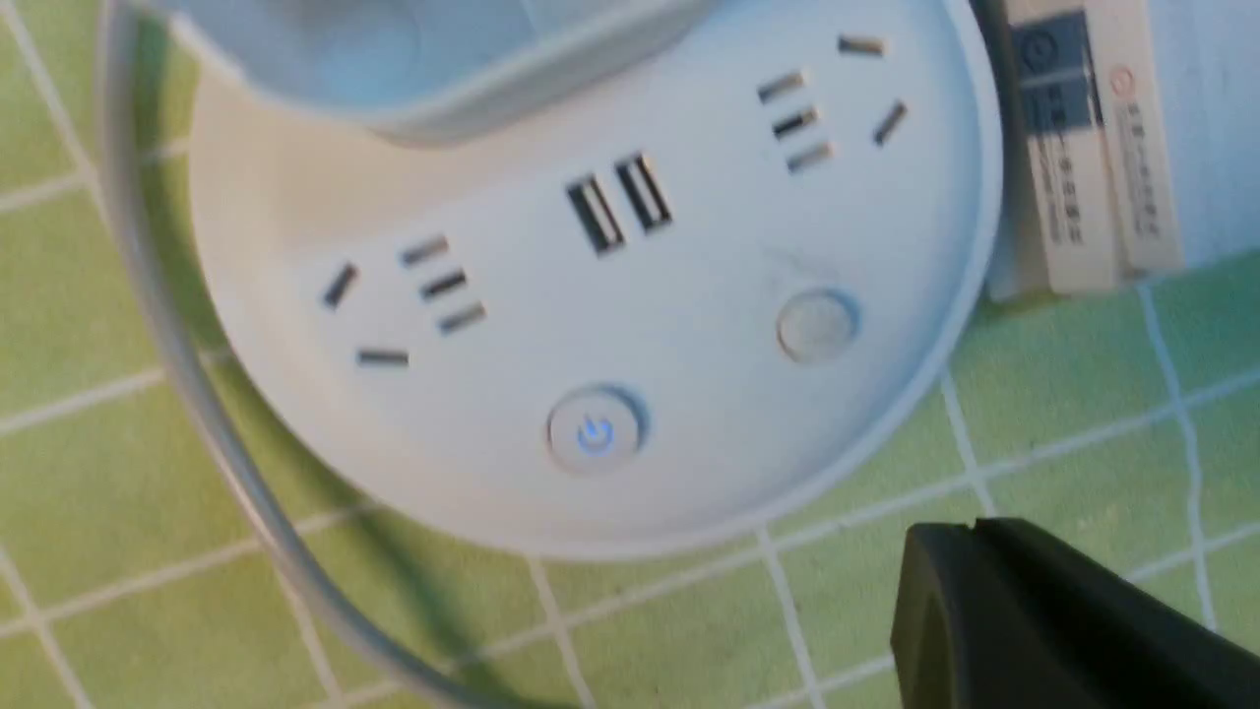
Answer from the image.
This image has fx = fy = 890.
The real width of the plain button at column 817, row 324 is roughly 0.6 in.
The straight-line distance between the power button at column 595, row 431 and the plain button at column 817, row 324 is 1.8 in.
